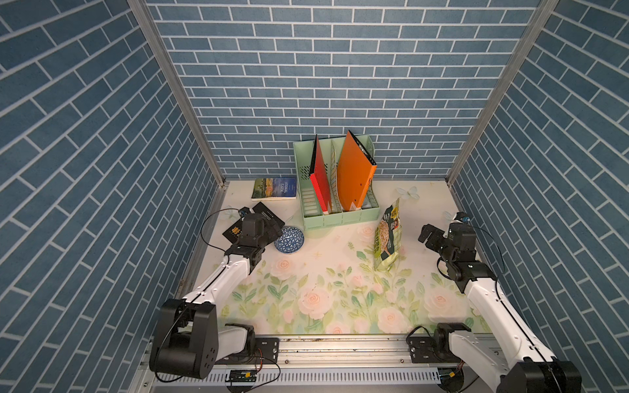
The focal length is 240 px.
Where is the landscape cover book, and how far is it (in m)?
(264, 189), 1.180 m
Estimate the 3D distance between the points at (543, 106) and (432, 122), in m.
0.357
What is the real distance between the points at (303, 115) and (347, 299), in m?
0.737
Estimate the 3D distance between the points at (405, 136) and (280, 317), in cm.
89.0
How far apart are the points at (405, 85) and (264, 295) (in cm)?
92.4
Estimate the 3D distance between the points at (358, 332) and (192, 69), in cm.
106.9
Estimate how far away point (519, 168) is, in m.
0.830
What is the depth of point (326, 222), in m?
1.008
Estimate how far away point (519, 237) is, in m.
0.833
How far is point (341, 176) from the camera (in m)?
1.077
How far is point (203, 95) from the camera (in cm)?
92.9
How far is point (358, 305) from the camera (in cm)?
84.5
